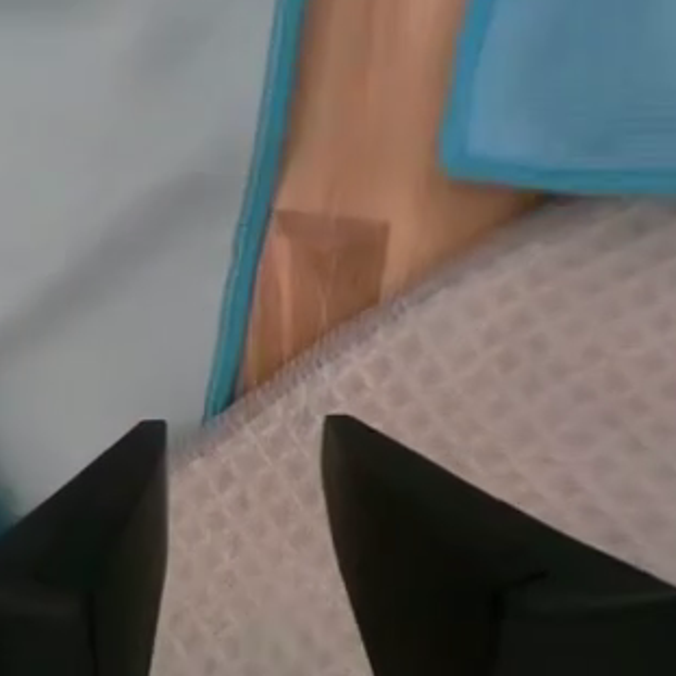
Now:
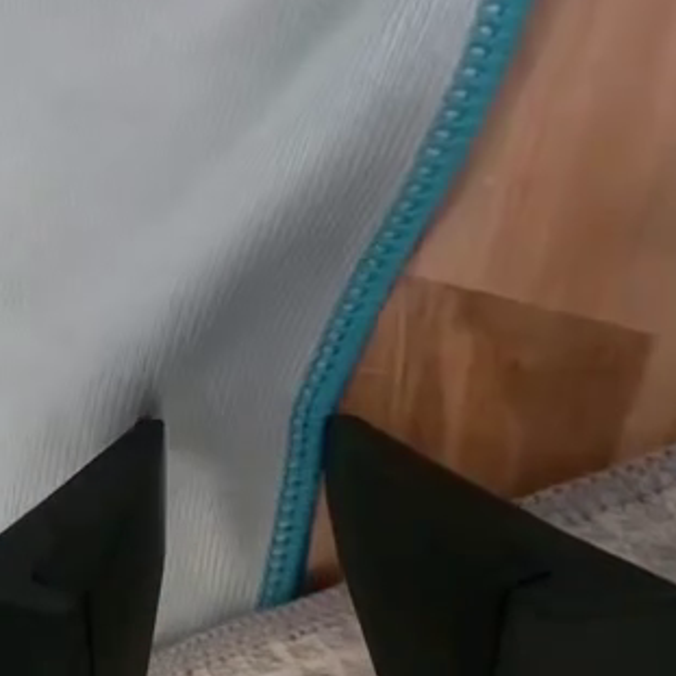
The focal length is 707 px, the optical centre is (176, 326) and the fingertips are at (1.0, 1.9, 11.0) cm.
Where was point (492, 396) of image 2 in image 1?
[306, 276]
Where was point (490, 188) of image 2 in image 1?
[304, 138]
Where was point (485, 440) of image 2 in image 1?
[306, 305]
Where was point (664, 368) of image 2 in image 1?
[397, 241]
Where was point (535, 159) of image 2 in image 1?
[322, 110]
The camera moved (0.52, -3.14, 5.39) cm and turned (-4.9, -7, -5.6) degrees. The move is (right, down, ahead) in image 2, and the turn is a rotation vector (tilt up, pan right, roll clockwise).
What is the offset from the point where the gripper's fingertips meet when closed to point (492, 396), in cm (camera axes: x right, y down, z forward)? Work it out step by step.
Match in image 1: (306, 276)
Lens distortion: small
Without the rotation = (306, 276) rotated by (4.9, 7, 5.6) degrees = (407, 230)
Disparity in y = 230 − 396 = -166 px
Pixels from centre = 230 − 326 = -96 px
Depth = (focal length × move down − pixels from centre × move ahead) ÷ disparity = (707 × (-3.14) − (-96) × 5.39) ÷ (-166) = (-2219.98 − (-517.44)) ÷ (-166) = -1702.54 ÷ (-166) = 10.3 cm
Right of the camera = (x − centre x) × depth ÷ focal length = (492 − 176) × 10.3 ÷ 707 = 4.6 cm
Down from the camera = (y − centre y) × depth ÷ focal length = (396 − 326) × 10.3 ÷ 707 = 1.0 cm
From the fingertips = (right, down, depth) − fingertips = (4.6, 1.0, 10.3) − (1.0, 1.9, 11.0) = (3.6, -0.9, -0.7) cm
Between the fingers? maybe
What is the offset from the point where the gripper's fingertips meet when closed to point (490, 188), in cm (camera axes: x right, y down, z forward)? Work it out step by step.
Match in image 1: (304, 138)
Lens distortion: small
Without the rotation = (304, 138) rotated by (4.9, 7, 5.6) degrees = (423, 83)
Disparity in y = 83 − 188 = -105 px
Pixels from centre = 83 − 326 = -243 px
Depth = (focal length × move down − pixels from centre × move ahead) ÷ disparity = (707 × (-3.14) − (-243) × 5.39) ÷ (-105) = (-2219.98 − (-1309.77)) ÷ (-105) = -910.21 ÷ (-105) = 8.7 cm
Right of the camera = (x − centre x) × depth ÷ focal length = (490 − 176) × 8.7 ÷ 707 = 3.9 cm
Down from the camera = (y − centre y) × depth ÷ focal length = (188 − 326) × 8.7 ÷ 707 = -1.7 cm
From the fingertips = (right, down, depth) − fingertips = (3.9, -1.7, 8.7) − (1.0, 1.9, 11.0) = (2.9, -3.6, -2.3) cm
Between the fingers? no
